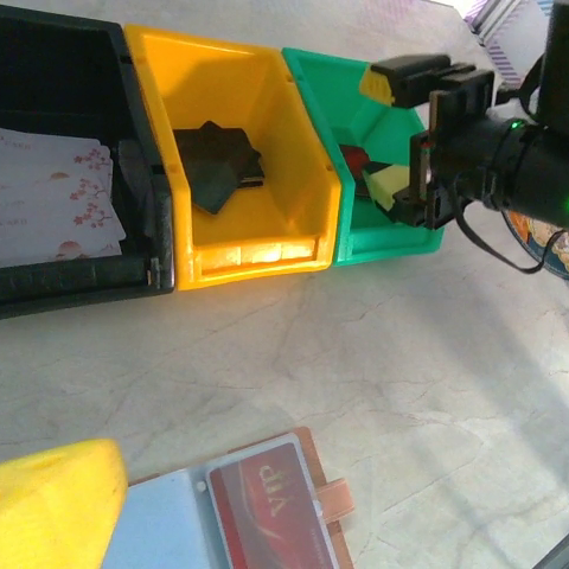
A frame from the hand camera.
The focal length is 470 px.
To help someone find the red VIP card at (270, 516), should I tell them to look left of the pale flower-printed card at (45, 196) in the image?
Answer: no
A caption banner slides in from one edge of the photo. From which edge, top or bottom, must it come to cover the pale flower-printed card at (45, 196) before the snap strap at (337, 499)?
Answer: top
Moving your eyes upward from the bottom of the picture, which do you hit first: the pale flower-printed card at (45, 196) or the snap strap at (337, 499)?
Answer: the snap strap
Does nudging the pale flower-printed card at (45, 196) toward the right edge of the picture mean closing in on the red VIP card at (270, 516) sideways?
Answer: yes
